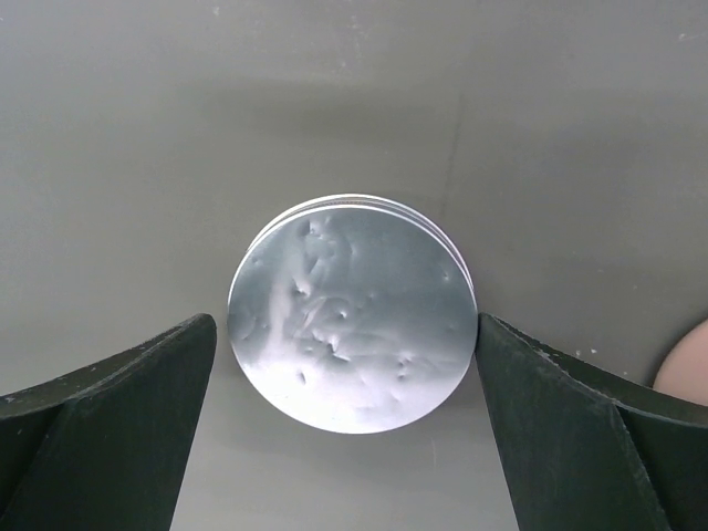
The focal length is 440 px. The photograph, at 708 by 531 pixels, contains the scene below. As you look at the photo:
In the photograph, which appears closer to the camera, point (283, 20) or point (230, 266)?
point (283, 20)

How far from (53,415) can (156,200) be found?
0.094m

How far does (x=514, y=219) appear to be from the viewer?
14.0cm

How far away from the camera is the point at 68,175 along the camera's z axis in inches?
5.83

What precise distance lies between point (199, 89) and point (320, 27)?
0.139ft

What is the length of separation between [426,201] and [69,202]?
0.408ft

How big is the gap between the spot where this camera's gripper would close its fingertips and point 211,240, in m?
0.055

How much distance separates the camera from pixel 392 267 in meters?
0.139

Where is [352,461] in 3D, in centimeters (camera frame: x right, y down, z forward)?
(-0.1, 7.8, 17.6)

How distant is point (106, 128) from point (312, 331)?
0.314 feet

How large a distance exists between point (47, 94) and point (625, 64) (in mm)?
180

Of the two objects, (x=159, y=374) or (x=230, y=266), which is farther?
(x=230, y=266)

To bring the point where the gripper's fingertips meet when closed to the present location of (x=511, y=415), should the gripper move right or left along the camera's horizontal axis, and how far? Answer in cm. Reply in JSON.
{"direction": "right", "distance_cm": 4.6}

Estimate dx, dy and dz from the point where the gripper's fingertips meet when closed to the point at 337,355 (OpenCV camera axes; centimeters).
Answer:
(-0.2, 1.0, 0.0)

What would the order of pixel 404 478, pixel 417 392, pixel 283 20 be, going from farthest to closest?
1. pixel 404 478
2. pixel 417 392
3. pixel 283 20

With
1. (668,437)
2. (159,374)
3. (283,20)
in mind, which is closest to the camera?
(668,437)

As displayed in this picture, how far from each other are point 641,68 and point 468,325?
91mm

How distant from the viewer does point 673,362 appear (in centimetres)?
14.0

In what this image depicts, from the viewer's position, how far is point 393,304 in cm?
14.3

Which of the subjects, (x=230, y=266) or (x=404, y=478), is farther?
(x=404, y=478)

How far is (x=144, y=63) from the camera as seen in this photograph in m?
0.135

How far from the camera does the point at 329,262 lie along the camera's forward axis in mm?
139

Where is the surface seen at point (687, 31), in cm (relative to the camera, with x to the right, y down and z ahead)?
(9.4, -6.7, 12.0)

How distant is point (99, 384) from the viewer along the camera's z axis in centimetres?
8.7

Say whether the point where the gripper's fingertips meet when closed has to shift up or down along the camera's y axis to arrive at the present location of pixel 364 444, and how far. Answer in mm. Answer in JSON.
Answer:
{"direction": "down", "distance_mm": 50}

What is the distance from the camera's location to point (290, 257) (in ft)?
0.457

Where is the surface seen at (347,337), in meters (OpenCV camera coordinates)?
(-0.002, 0.023, 0.147)
